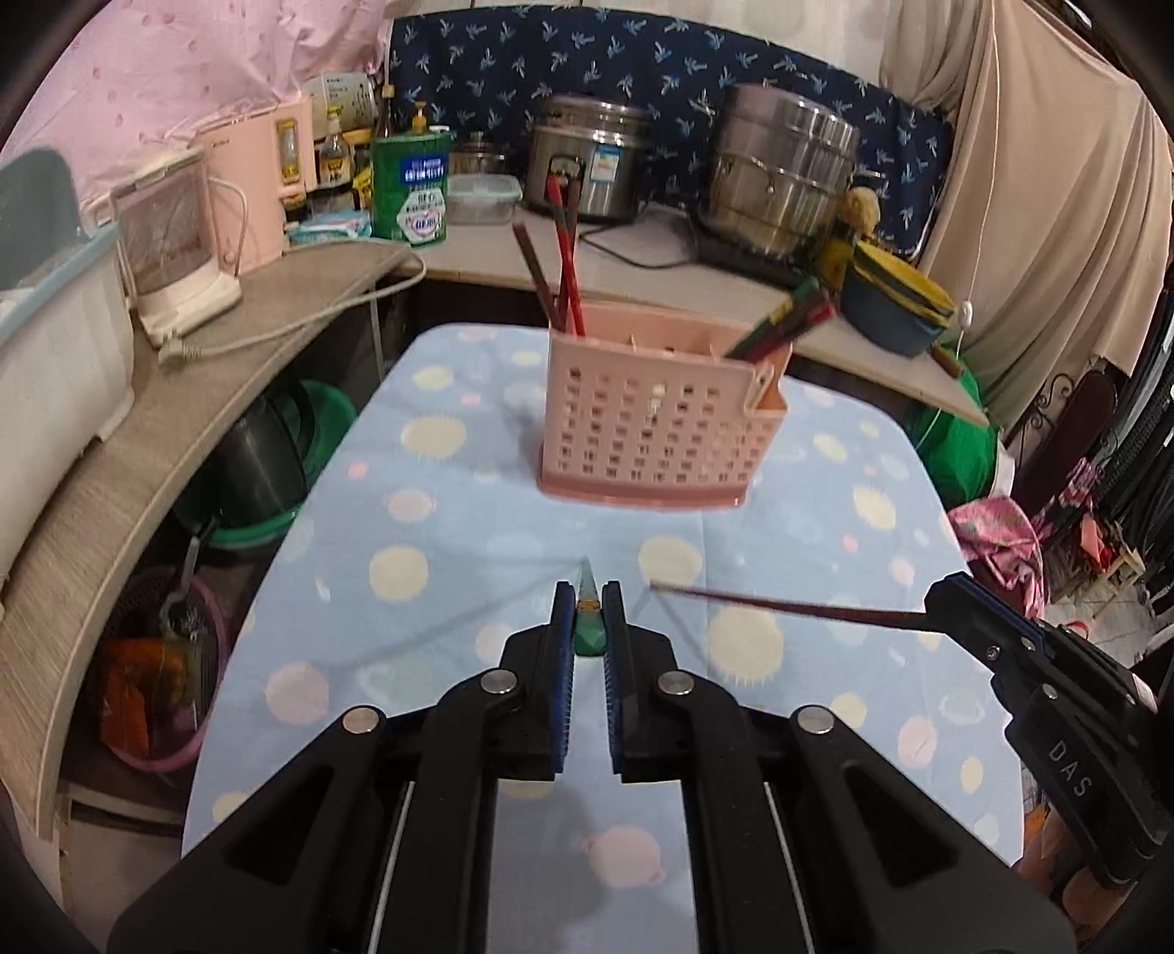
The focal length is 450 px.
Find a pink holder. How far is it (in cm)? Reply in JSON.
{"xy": [650, 419], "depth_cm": 31.8}
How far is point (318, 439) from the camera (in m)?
0.633
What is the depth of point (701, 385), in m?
0.292
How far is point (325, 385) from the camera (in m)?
0.656
